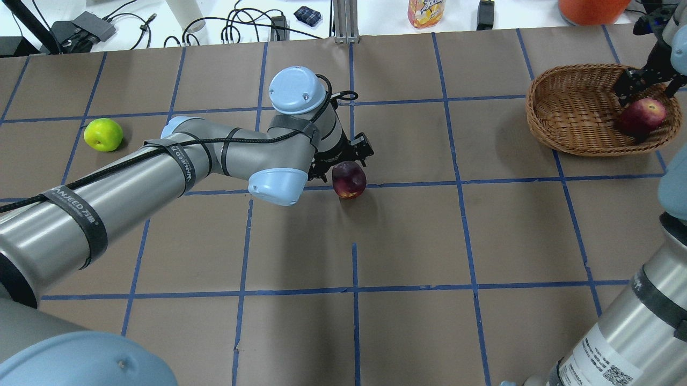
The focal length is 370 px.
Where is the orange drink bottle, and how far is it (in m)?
(421, 14), 1.142 m
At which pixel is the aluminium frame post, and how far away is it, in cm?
(345, 22), 100.1 cm
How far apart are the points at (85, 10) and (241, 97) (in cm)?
78.1
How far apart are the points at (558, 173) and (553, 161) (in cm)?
3.3
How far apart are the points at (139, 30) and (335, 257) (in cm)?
104.0
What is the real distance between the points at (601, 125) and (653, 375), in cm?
70.4
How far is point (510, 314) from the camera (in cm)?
74.6
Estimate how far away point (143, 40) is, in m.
1.228
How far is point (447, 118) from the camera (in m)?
0.949
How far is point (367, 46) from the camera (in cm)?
105.7
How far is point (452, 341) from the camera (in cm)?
73.7
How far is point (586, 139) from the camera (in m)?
0.885
